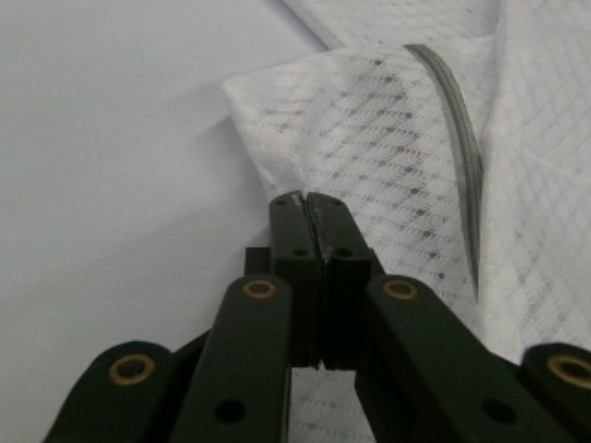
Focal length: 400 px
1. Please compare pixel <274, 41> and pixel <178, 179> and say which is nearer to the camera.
pixel <178, 179>
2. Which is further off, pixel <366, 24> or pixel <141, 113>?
pixel <366, 24>
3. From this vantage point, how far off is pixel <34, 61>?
~10.7 centimeters
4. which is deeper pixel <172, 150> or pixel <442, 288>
pixel <442, 288>
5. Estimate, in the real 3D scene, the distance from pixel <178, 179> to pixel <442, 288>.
~9.3 centimeters
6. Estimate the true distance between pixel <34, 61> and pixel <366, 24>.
~11.7 centimeters
